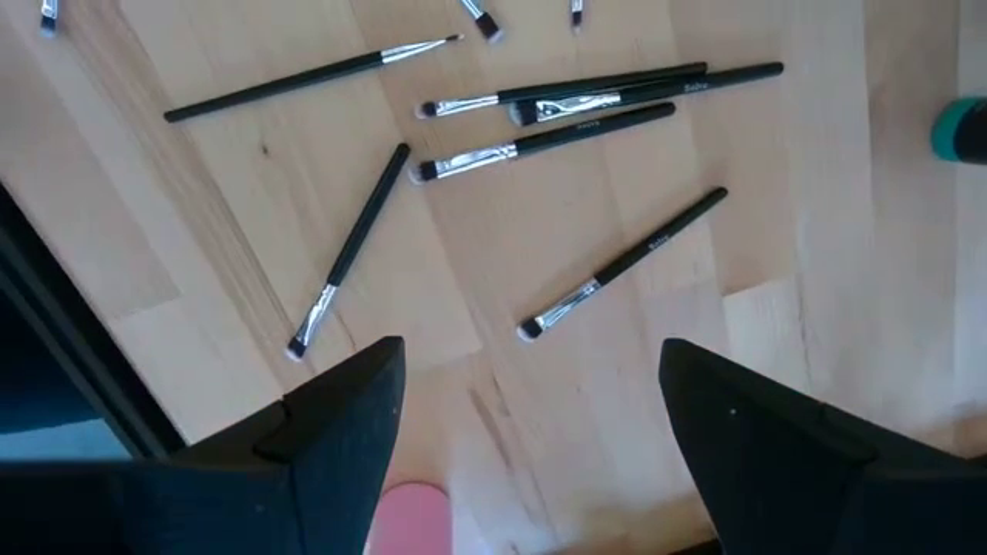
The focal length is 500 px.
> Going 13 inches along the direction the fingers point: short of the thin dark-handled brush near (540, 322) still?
No
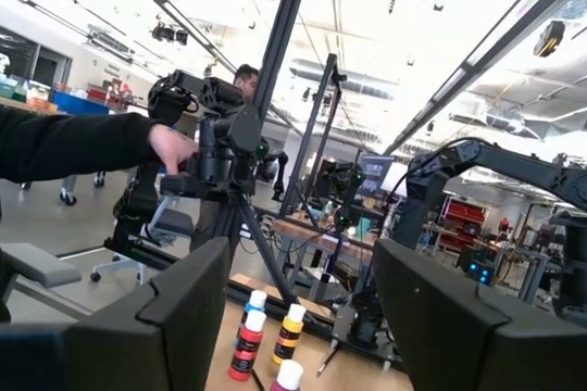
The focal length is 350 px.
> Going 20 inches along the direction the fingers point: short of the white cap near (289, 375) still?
No
